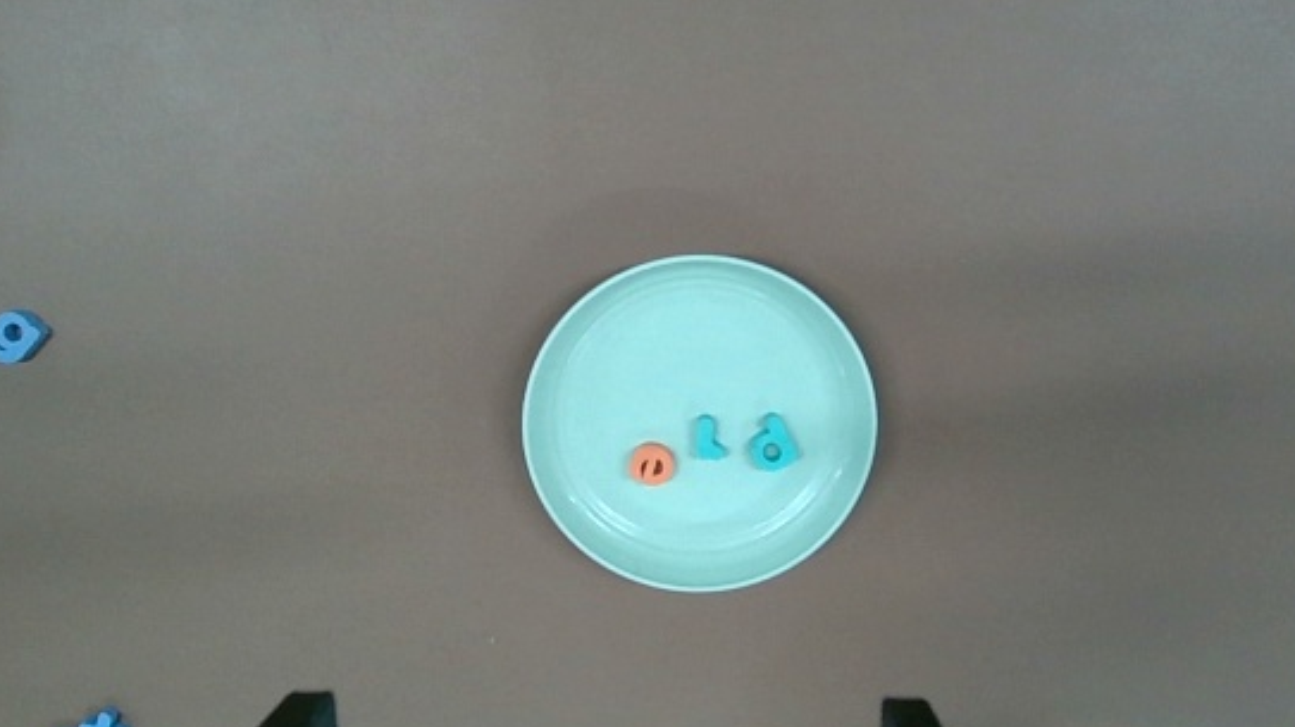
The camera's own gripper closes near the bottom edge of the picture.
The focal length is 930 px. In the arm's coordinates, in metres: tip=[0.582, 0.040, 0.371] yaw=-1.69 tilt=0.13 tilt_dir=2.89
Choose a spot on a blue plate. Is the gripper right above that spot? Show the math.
Blue plate: at (702, 356)
Going straight down, the gripper lands at: (663, 330)
Offset right in the image ≈ 0.021 m
Offset up in the image ≈ -0.016 m
Image right, in the arm's axes = (cos(yaw), sin(yaw)) = (cos(-1.69), sin(-1.69)) = (-0.119, -0.993)
Image up, in the arm's axes = (-sin(yaw), cos(yaw)) = (0.993, -0.119)
Move = offset right × image right + offset up × image up = 0.021 × (-0.119, -0.993) + (-0.016) × (0.993, -0.119) = (-0.018, -0.019) m
New position = tip + move = (0.582, 0.040) + (-0.018, -0.019) = (0.564, 0.021) m
Distance to move = √((-0.018)² + (-0.019)²) = 0.026 m
Lined up (within 0.02 m)? 0.026 ≥ 0.02, so no
